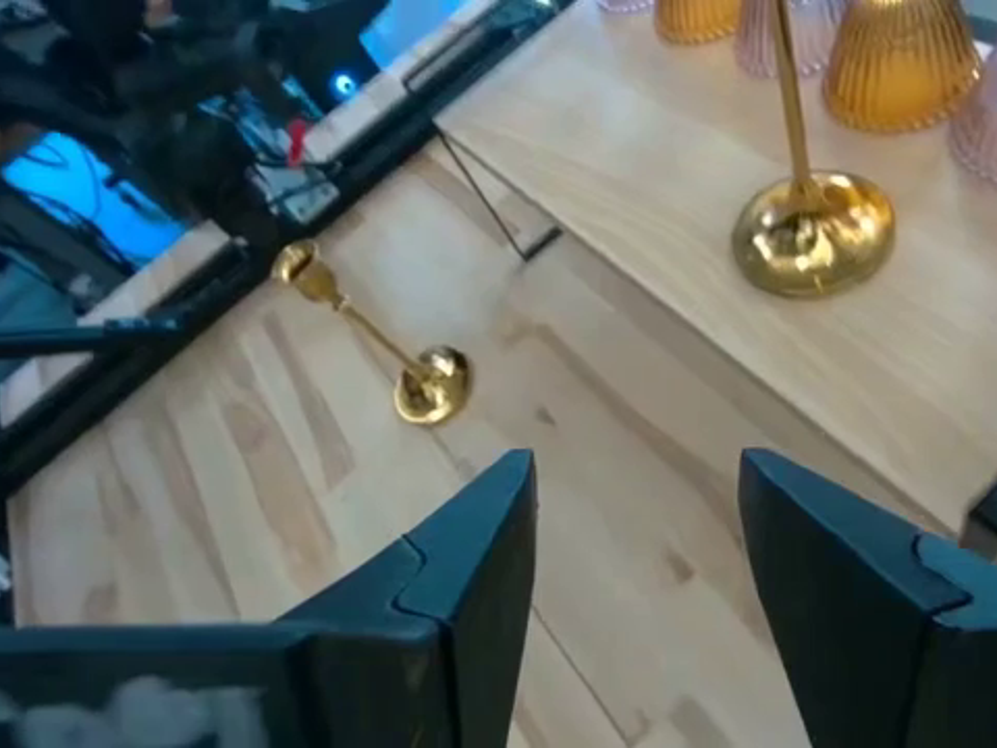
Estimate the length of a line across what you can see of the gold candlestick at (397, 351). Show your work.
Physical span: about 16.5 cm
Endpoints: (293, 246), (457, 411)
Span in the image = sqrt((457 - 293)^2 + (411 - 246)^2) = 233 px
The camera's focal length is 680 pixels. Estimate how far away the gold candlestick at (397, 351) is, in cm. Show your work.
Distance from the camera = focal length * physical span / span in the image = 680 * 16.5 / 233 = 48.2 cm
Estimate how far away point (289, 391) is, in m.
0.587
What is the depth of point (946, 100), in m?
0.296
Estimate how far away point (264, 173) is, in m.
0.657
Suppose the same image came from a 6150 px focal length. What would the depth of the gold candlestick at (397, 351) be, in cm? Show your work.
Distance from the camera = focal length * physical span / span in the image = 6150 * 16.5 / 233 = 435.5 cm
